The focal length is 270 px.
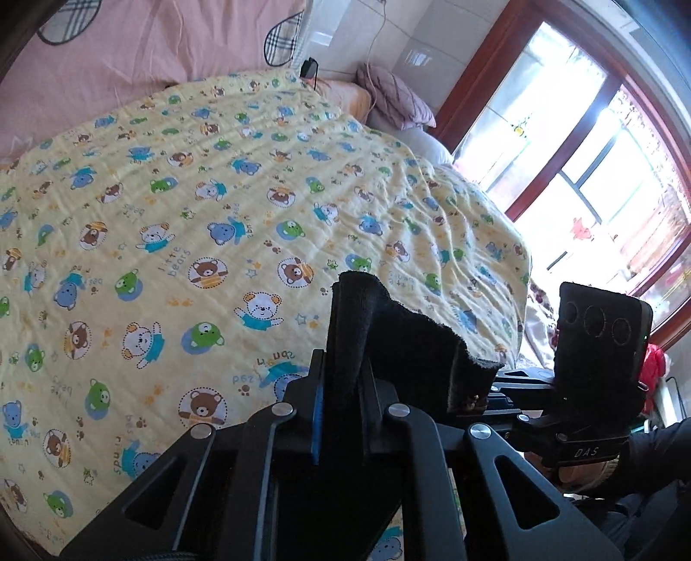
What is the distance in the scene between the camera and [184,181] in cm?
22.6

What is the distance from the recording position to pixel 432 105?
1.33 meters

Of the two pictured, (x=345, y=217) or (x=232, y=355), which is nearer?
(x=232, y=355)

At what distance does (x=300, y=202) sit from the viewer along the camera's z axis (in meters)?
0.28

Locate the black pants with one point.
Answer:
[415,341]

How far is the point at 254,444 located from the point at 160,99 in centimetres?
49.5

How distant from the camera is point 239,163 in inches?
10.74

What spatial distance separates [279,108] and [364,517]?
0.54 metres

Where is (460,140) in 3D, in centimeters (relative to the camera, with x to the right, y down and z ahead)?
(80.1, -98.7, 143.7)

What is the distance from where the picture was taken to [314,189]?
29.7 centimetres

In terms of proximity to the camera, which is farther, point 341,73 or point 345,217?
point 341,73

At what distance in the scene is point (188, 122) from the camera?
0.902 feet

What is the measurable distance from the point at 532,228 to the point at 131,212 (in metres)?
2.18

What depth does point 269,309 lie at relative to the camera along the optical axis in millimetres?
194

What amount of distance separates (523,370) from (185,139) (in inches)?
17.51

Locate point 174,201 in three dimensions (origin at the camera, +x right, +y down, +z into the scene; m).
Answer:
(-0.158, -0.085, 0.211)

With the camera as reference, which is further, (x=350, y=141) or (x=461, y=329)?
(x=350, y=141)

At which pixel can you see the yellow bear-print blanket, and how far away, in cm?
[207, 225], 21.4 cm

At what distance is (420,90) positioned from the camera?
50.35 inches
